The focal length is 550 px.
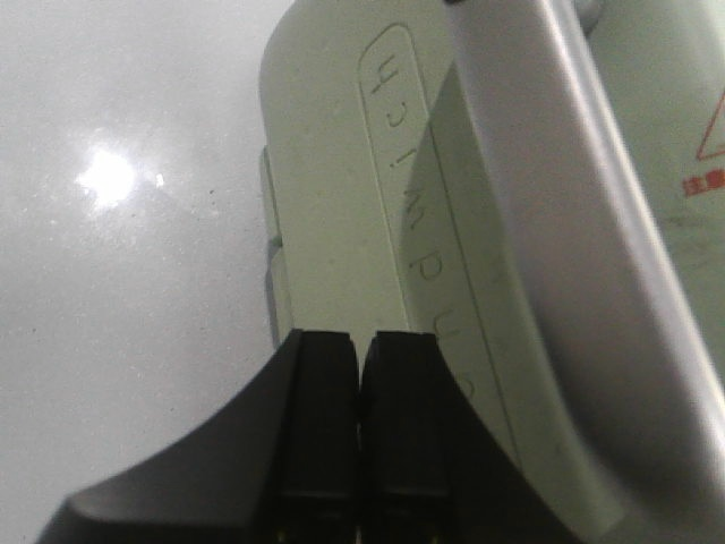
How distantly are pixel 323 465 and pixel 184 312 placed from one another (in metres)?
0.246

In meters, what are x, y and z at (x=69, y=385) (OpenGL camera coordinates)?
(-0.146, -0.069, -0.278)

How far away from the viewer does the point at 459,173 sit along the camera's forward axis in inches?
6.03

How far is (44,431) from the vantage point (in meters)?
0.268

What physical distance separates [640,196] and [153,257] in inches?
10.63

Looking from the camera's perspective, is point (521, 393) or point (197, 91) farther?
point (197, 91)

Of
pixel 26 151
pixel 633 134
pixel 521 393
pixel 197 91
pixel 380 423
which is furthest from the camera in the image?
pixel 197 91

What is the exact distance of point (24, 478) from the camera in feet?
0.851

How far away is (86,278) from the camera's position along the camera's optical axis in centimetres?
29.7

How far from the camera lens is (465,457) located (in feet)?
0.254

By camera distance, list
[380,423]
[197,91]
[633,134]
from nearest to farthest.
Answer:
[380,423] < [633,134] < [197,91]

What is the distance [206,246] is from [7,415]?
0.125m

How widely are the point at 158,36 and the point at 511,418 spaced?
329 millimetres

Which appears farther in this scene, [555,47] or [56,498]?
[56,498]

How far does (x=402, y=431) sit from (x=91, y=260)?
0.266m

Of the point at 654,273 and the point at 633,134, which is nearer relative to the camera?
the point at 654,273

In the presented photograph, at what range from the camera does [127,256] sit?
0.306 meters

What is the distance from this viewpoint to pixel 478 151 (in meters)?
0.147

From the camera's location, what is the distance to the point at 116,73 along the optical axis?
342 millimetres

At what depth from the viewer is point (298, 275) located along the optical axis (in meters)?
0.233

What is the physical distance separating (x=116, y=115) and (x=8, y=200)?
2.99 inches

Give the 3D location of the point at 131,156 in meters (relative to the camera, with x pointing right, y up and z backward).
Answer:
(-0.135, 0.052, -0.326)

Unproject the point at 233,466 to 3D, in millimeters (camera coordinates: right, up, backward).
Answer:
(-16, -27, -70)
